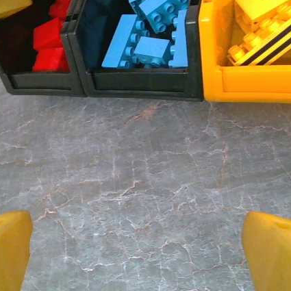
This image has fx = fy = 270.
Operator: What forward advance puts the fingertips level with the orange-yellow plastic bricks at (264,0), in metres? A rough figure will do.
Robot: About 0.18m.
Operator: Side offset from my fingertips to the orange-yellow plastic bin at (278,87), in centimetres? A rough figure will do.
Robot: 10cm to the right.
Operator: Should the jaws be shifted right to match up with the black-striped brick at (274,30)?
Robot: Yes.
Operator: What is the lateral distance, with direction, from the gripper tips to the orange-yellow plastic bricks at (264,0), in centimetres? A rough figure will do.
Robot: 11cm to the right.
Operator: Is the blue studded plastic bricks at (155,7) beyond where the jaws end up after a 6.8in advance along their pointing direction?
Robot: Yes.
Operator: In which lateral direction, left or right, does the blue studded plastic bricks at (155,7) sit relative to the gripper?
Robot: Right.
